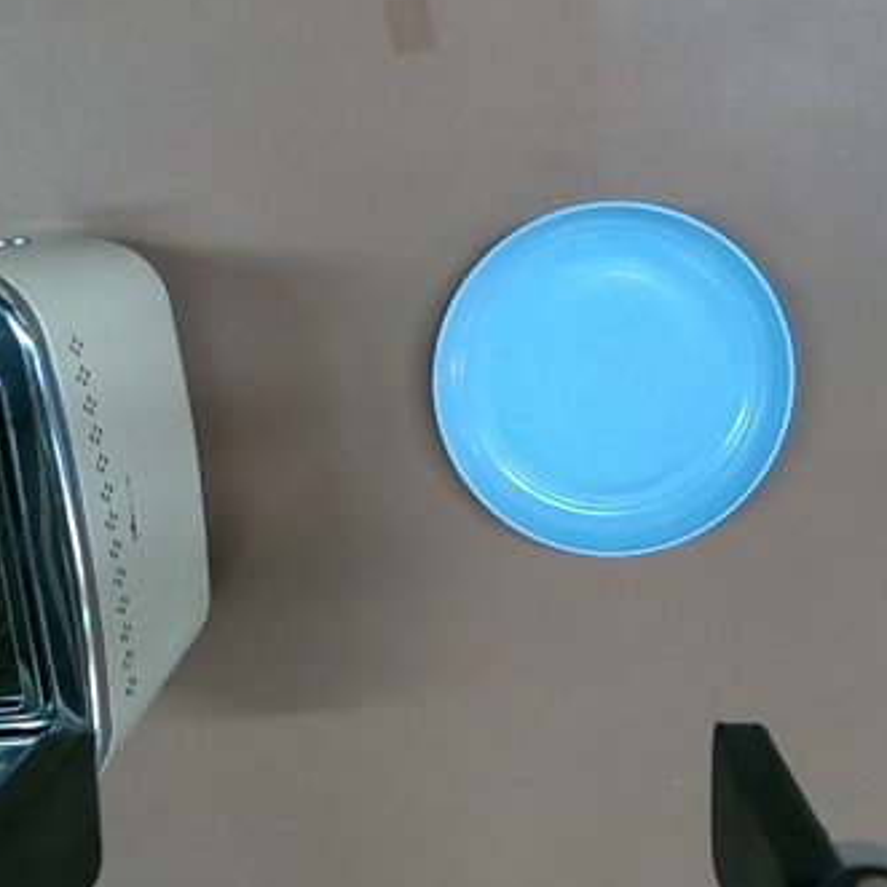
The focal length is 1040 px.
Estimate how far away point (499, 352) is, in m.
0.585
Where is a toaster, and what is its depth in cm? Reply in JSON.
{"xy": [1, 381], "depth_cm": 41.7}
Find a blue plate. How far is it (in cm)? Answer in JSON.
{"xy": [615, 363], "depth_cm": 58.5}
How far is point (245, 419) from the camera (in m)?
0.605
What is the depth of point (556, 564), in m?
0.614
